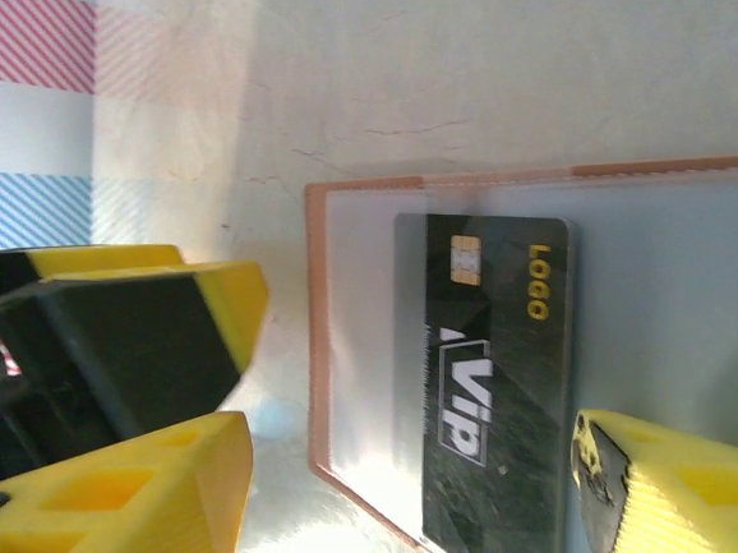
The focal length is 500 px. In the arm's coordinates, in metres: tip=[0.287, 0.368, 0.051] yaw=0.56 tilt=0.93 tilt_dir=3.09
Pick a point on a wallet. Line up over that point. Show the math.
Wallet: pixel (693, 339)
Where the gripper would land: (506, 405)
Offset right in the image ≈ 0.036 m
Offset up in the image ≈ 0.018 m
Image right, in the arm's axes = (cos(yaw), sin(yaw)) = (cos(0.56), sin(0.56)) = (0.847, 0.531)
Image up, in the arm's axes = (-sin(yaw), cos(yaw)) = (-0.531, 0.847)
Move = offset right × image right + offset up × image up = 0.036 × (0.847, 0.531) + 0.018 × (-0.531, 0.847) = (0.021, 0.034) m
Goal = tip + move = (0.287, 0.368) + (0.021, 0.034) = (0.308, 0.402) m
Length of the move = √(0.021² + 0.034²) = 0.040 m
Lined up before the move (within 0.02 m)? 0.040 ≥ 0.02, so no
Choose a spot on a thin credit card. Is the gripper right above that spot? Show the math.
Thin credit card: pixel (498, 271)
Where the gripper would land: (506, 405)
Offset right in the image ≈ -0.001 m
Offset up in the image ≈ 0.030 m
Image right, in the arm's axes = (cos(yaw), sin(yaw)) = (cos(0.56), sin(0.56)) = (0.847, 0.531)
Image up, in the arm's axes = (-sin(yaw), cos(yaw)) = (-0.531, 0.847)
Move = offset right × image right + offset up × image up = -0.001 × (0.847, 0.531) + 0.030 × (-0.531, 0.847) = (-0.017, 0.025) m
Goal = tip + move = (0.287, 0.368) + (-0.017, 0.025) = (0.270, 0.393) m
Length of the move = √((-0.017)² + 0.025²) = 0.030 m
Lined up (within 0.02 m)? 0.030 ≥ 0.02, so no
